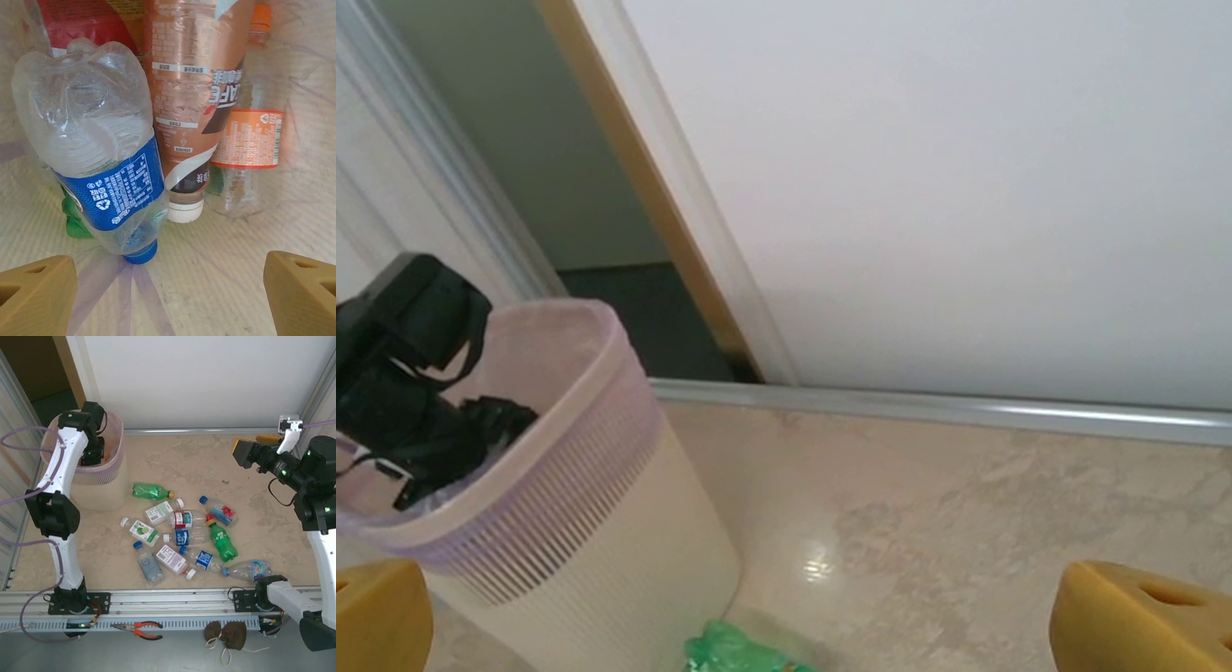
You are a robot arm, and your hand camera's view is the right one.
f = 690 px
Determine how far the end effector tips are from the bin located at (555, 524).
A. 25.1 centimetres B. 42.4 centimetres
B. 42.4 centimetres

